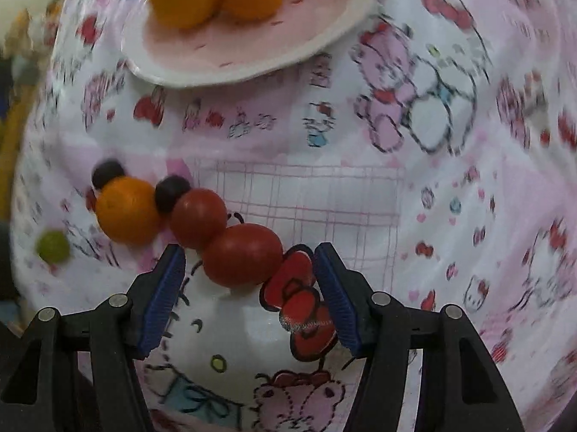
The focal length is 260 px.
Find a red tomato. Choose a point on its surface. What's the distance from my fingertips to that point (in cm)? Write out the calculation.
Where the fingertips would meet: pixel (251, 254), depth ≈ 12.9 cm
Red tomato: pixel (242, 256), depth ≈ 11.6 cm
Ahead = object depth − fingertip depth = 11.6 − 12.9 = -1.3 cm
Right of the fingertips ≈ -0.4 cm
Down from the fingertips ≈ -0.3 cm
Total distance = √(ahead² + right² + down²) = √((-1.3)² + (-0.4)² + (-0.3)²) = 1.4 cm
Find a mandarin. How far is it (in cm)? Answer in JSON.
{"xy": [128, 211], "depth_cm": 13.7}
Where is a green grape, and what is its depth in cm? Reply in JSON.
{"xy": [53, 247], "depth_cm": 15.6}
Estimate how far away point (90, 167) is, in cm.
17.9
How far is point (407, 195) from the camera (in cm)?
11.2
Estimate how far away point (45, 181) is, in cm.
18.7
